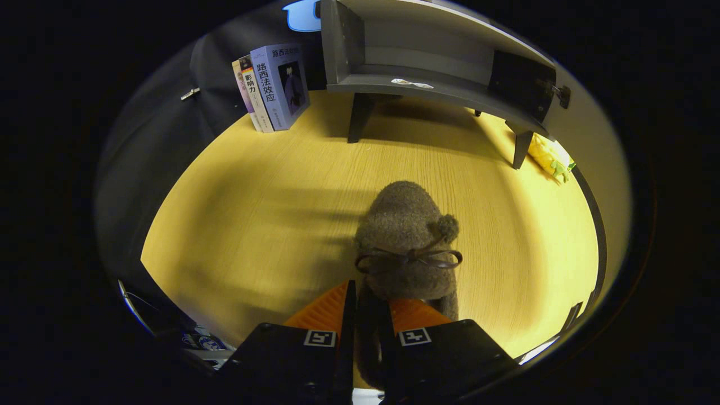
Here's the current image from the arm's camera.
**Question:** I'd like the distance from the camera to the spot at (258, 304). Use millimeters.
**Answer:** ~161 millimeters

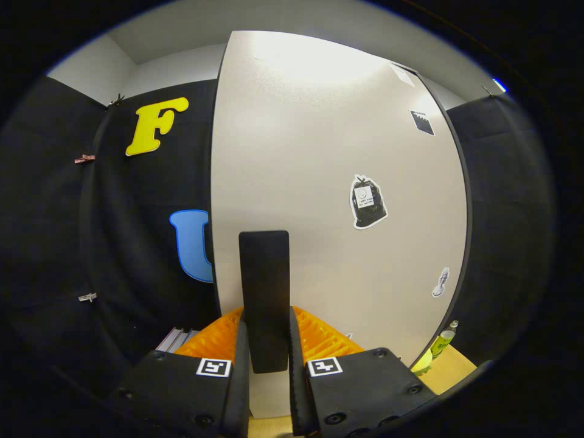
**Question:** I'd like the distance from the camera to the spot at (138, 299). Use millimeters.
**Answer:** ~557 millimeters

